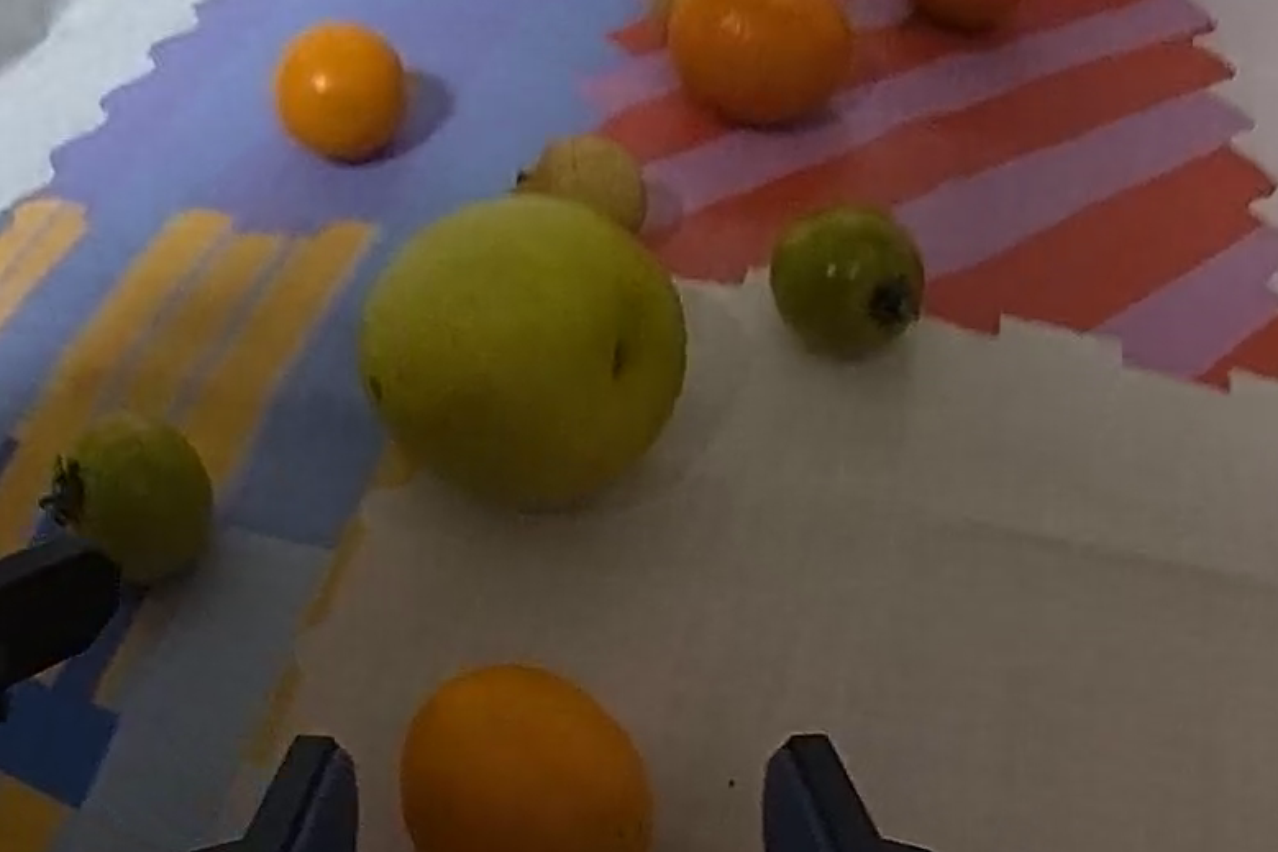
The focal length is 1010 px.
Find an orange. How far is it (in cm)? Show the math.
Position in the image: (522, 790)
Endpoints: (416, 848), (630, 740)
Size in pixels = sqrt((630 - 416)**2 + (848 - 740)**2) = 240 px
Physical size ~ 3.0 cm
Depth = focal length * physical size / size in pixels = 1010 * 3.0 / 240 = 12.6 cm
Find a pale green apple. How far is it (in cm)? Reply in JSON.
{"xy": [522, 330], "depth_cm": 13.8}
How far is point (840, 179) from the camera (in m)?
0.210
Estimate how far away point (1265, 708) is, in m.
0.132
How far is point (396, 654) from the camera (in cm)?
15.6
